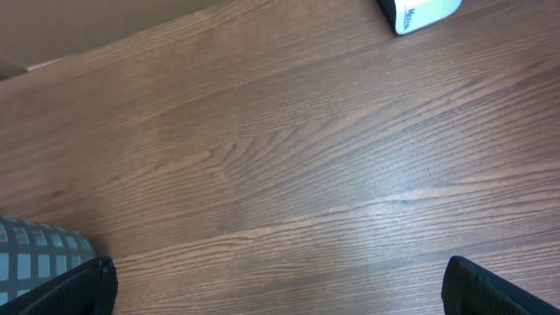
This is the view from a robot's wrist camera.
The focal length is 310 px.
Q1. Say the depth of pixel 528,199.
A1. 34.8 cm

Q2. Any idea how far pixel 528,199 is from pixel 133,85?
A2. 57.3 cm

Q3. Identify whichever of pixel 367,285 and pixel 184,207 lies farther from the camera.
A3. Pixel 184,207

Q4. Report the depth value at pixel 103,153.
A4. 49.0 cm

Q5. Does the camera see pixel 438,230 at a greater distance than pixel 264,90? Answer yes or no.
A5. No

